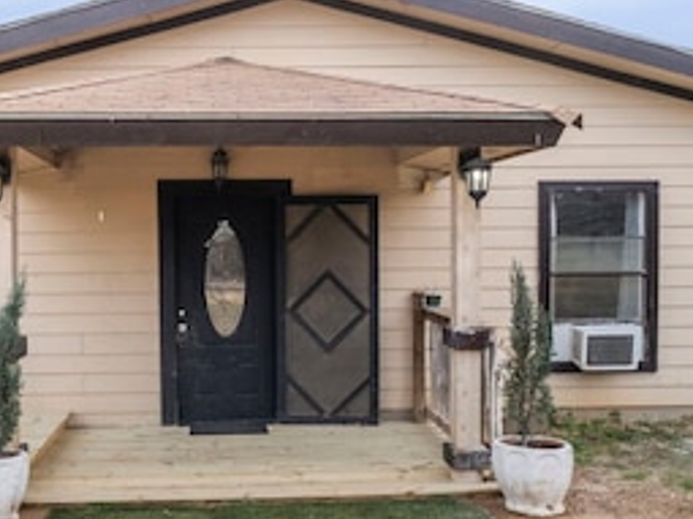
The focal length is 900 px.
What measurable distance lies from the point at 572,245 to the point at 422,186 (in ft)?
4.37

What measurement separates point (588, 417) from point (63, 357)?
418 cm

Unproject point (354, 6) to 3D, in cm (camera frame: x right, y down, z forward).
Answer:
(4, -197, 713)

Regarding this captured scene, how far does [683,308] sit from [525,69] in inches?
90.0

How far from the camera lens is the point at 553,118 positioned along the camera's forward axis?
17.2ft

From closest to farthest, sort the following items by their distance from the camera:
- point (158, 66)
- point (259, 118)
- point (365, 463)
point (259, 118), point (365, 463), point (158, 66)

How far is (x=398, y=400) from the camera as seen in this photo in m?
7.17

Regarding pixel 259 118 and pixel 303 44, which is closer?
pixel 259 118

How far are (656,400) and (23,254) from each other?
16.9ft

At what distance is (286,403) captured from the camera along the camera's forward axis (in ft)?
22.7

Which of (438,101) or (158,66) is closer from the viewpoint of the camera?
(438,101)

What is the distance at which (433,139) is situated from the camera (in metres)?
5.16

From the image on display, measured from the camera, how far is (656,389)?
762 cm

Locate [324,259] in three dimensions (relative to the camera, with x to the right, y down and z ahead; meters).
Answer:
(-0.19, 0.00, 6.99)

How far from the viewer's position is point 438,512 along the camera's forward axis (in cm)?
511

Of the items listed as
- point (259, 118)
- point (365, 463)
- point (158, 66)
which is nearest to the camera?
point (259, 118)

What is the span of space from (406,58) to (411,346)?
7.40ft

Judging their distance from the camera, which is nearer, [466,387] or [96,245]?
[466,387]

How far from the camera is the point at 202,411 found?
6.81 metres

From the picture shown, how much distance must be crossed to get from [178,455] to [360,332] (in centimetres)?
181

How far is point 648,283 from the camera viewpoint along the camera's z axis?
7546mm

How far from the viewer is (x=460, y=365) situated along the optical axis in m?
5.64

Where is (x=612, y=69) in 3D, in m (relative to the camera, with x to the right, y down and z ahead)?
(2.02, -1.47, 7.39)
